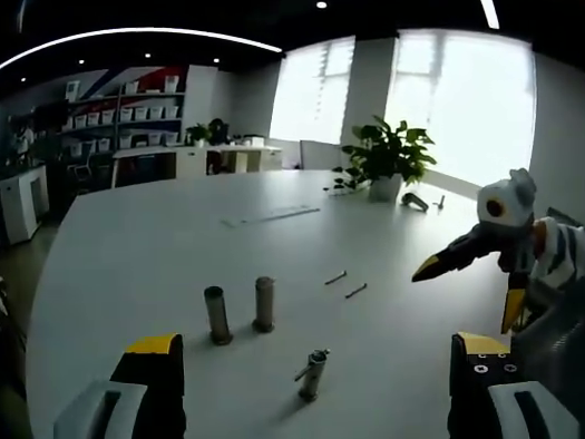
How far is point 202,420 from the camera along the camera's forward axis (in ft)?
0.433

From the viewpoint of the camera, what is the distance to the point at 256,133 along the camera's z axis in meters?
4.689

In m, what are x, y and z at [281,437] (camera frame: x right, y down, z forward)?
(-0.014, 0.172, 0.129)

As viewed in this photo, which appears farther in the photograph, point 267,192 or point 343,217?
point 267,192

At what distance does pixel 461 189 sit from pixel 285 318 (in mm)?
2534

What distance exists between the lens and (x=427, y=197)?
1.192 m

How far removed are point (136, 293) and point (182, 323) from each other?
0.095m

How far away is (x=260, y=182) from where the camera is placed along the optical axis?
3.283 feet

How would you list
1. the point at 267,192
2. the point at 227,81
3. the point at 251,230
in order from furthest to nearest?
the point at 227,81 → the point at 267,192 → the point at 251,230

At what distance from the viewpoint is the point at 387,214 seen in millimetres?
759

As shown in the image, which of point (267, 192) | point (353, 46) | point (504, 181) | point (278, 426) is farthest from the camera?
point (353, 46)

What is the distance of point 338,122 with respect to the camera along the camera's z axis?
10.574 ft

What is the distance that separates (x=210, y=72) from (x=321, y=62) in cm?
278.2

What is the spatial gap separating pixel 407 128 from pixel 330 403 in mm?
1011

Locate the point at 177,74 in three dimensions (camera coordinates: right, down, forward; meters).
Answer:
(-2.642, -3.286, 4.144)

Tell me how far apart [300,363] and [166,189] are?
0.770 m

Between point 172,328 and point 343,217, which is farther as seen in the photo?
point 343,217

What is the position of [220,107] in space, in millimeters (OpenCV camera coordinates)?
(-1736, -2635, 4957)

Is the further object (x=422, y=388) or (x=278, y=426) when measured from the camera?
(x=422, y=388)

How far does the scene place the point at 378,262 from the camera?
1.414 feet

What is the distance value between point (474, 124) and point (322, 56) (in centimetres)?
261.8

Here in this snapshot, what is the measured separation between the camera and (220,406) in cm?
15.0

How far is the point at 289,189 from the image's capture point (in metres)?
0.911
